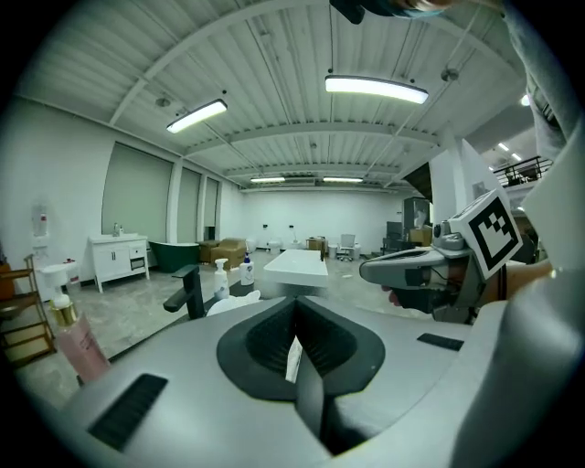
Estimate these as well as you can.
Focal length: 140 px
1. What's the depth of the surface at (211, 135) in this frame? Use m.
2.28
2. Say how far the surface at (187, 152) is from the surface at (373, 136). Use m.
4.09
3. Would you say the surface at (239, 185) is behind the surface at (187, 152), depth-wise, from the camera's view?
Yes.
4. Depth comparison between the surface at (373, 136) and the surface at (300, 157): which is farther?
surface at (300, 157)
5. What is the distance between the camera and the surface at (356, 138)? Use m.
2.34
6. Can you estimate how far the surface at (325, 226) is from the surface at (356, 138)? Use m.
3.18
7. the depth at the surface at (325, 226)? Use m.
5.03
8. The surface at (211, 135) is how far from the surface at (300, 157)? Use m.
2.17
